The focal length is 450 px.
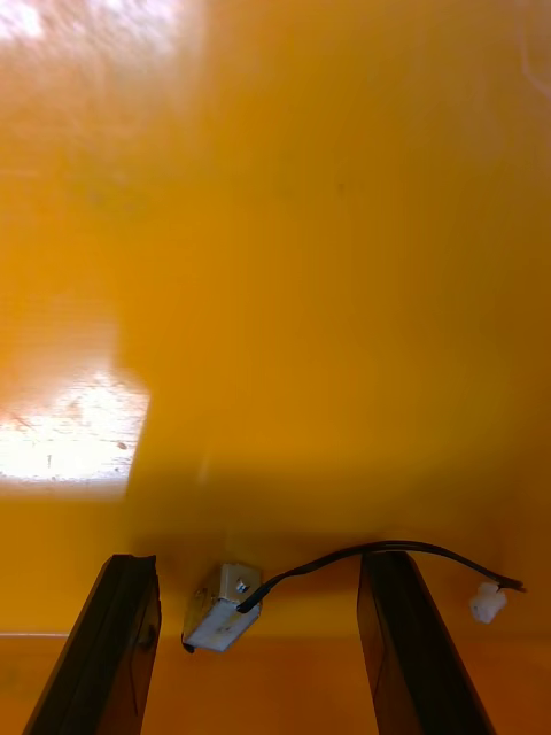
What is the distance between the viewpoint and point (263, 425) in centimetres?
8.4

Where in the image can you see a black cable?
(346, 554)

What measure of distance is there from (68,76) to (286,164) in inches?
1.17

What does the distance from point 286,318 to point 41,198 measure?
40 mm

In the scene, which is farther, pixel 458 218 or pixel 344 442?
pixel 344 442

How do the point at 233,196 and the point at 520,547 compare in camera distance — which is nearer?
the point at 233,196

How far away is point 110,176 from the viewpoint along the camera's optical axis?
0.062m

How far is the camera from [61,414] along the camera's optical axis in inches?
3.25

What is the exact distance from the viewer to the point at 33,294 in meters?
0.071

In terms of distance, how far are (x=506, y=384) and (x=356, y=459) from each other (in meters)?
0.031

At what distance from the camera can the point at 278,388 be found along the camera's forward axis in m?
0.080

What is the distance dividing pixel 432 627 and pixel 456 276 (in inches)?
2.38

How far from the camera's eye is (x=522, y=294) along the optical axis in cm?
7.1

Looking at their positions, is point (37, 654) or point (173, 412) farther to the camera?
point (37, 654)

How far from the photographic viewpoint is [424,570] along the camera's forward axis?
0.106 meters

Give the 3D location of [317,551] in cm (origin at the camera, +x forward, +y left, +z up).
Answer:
(10.2, -1.2, -4.5)

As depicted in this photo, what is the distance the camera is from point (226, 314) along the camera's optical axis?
0.073 metres

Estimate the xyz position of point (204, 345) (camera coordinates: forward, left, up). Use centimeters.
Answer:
(7.5, 1.0, 0.2)
